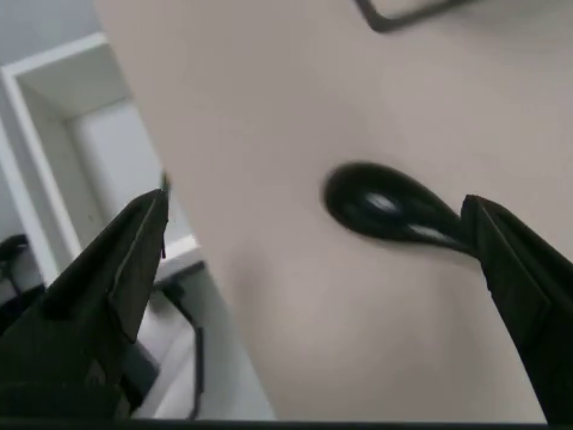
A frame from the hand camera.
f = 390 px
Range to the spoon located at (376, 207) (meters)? Around 0.209 meters.
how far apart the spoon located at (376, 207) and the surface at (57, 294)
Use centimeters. Close to 16.1 centimeters.
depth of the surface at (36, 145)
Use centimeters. Roughly 50.5 centimeters.
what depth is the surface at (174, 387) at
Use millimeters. Looks like 706 millimeters.
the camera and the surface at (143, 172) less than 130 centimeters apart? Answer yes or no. yes
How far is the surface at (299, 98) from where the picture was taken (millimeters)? 246 millimeters or so.
